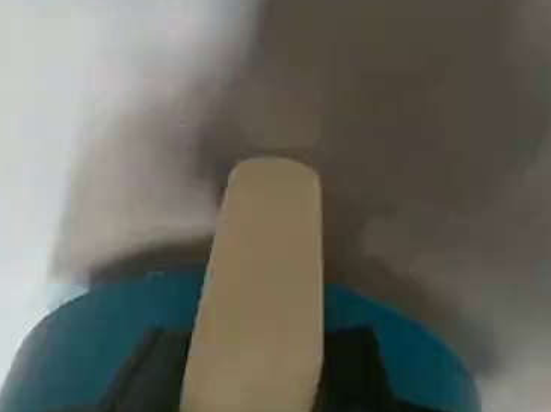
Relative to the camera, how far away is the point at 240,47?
6.99 inches

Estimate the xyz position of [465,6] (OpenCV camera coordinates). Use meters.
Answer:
(0.054, -0.057, 0.161)

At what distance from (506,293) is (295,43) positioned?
0.475ft

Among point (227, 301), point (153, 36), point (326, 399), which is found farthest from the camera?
point (153, 36)

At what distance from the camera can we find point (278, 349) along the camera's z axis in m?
0.128

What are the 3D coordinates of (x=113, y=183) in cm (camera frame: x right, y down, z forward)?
(-6.1, -0.9, 22.4)

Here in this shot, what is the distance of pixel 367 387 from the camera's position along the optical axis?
11.5 cm

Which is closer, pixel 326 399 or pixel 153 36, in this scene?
pixel 326 399

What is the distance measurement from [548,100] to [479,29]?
3.5cm

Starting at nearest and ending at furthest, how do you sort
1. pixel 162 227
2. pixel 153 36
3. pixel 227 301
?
pixel 227 301 < pixel 153 36 < pixel 162 227

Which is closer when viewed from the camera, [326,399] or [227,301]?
[326,399]

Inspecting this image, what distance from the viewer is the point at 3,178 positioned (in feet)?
0.747

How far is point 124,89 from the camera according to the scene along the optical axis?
193 mm

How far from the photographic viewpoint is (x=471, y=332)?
26.7 cm

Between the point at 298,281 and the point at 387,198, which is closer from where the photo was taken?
the point at 298,281

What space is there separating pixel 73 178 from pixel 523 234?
17.3 centimetres

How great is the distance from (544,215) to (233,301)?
13.3cm

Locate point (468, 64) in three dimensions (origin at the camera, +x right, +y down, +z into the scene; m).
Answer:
(0.059, -0.043, 0.173)

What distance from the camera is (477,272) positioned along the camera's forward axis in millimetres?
238

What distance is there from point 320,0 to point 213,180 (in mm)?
81

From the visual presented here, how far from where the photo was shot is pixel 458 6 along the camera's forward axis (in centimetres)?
16.1

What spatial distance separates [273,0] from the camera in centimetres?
16.6

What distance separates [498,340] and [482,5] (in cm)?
16.7
